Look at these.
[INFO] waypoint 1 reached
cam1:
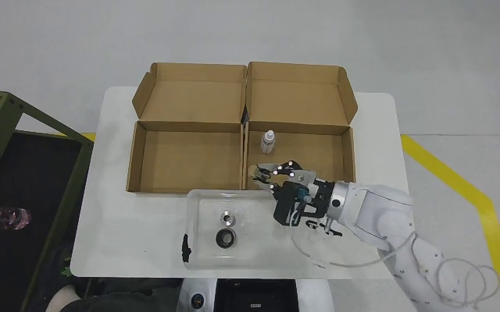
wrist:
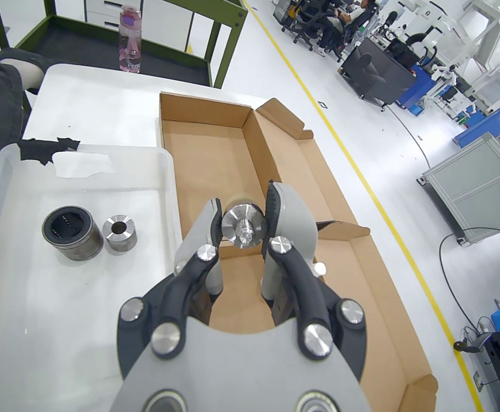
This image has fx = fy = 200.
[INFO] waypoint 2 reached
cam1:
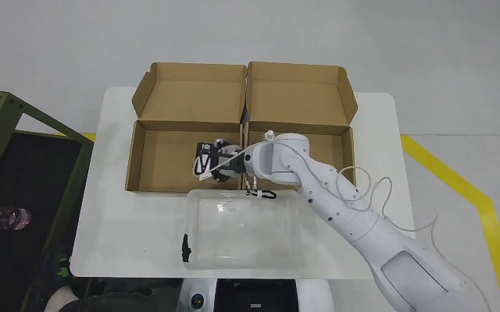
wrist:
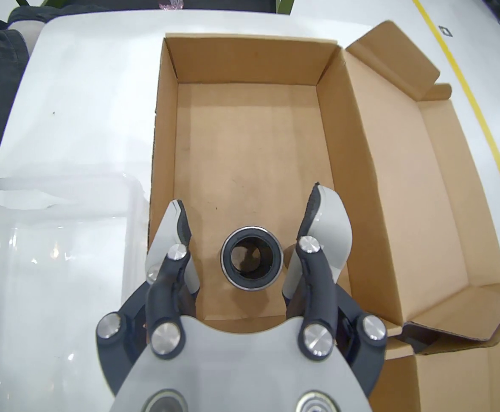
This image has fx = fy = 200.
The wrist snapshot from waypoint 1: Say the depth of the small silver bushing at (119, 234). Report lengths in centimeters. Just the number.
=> 29.0
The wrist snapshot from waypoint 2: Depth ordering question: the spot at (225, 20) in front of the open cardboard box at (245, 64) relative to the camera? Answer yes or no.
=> no
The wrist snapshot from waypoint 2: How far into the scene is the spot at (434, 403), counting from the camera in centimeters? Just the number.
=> 15.9
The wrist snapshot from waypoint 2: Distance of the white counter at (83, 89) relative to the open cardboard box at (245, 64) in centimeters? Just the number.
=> 22.9
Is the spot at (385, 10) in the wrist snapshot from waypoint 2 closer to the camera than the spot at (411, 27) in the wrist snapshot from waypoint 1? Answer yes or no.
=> yes
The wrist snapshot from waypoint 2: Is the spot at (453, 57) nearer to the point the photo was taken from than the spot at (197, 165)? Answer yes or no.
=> no
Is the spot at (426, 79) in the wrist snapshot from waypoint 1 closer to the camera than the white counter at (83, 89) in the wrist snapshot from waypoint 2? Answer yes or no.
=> no
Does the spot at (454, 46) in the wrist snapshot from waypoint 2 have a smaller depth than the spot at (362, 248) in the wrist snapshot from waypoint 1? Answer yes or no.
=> no
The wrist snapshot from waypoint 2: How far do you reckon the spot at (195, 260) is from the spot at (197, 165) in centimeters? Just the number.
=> 11.5
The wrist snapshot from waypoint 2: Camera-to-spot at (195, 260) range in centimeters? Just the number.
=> 23.0
